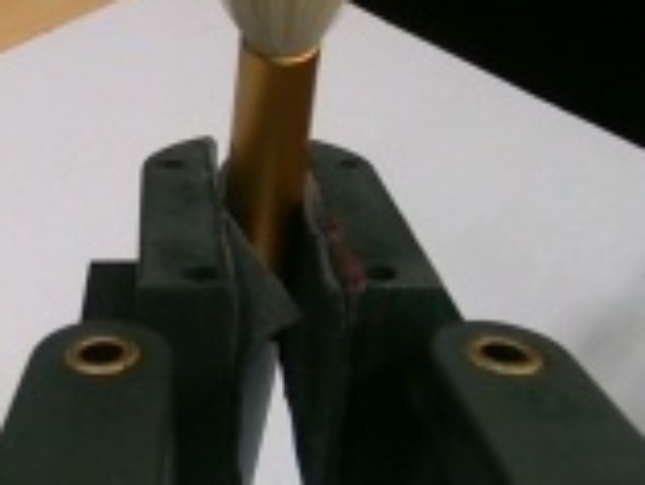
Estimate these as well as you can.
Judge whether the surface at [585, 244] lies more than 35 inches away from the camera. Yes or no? no
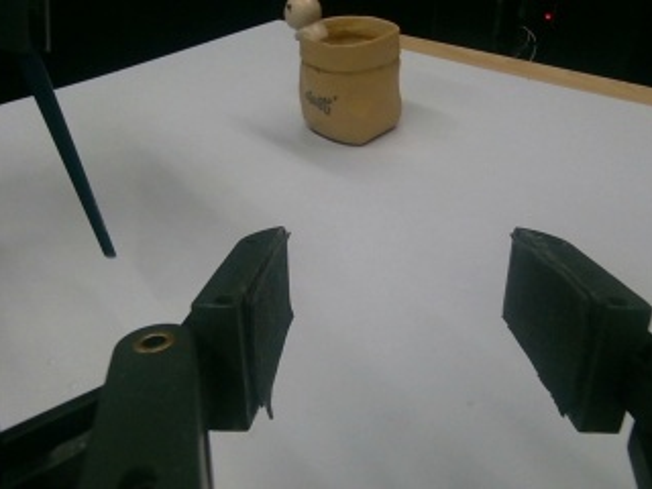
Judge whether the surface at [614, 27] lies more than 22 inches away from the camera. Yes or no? yes
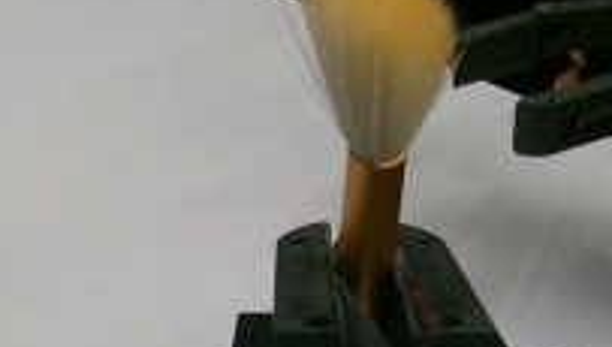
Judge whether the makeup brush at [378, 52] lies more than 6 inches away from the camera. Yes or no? no
